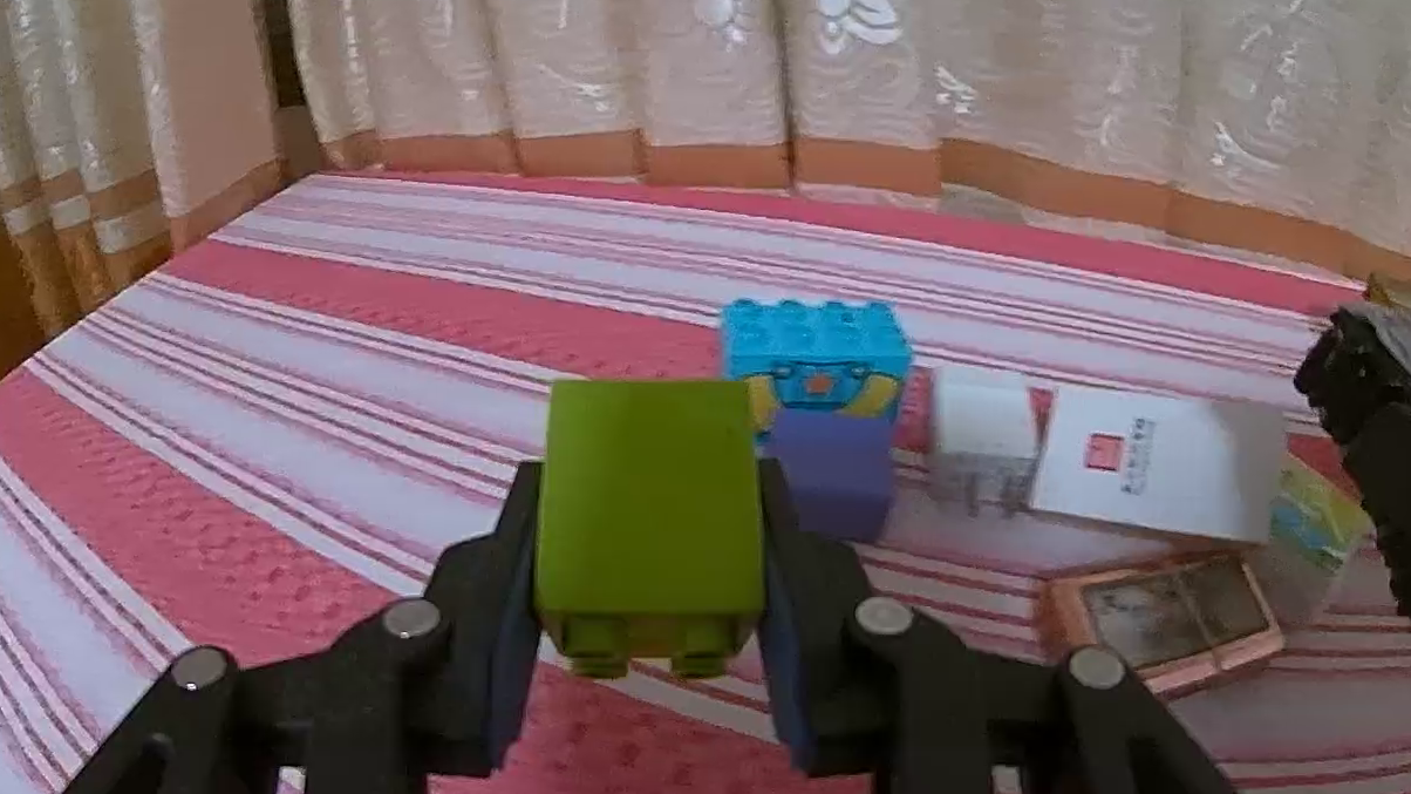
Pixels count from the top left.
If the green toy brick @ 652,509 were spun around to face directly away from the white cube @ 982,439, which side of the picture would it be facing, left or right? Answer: Left.
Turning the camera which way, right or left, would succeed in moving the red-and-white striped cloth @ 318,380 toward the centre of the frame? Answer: Left.
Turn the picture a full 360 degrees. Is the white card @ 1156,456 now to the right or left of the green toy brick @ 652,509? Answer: Right.
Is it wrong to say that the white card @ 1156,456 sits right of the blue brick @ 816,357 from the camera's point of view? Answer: No.
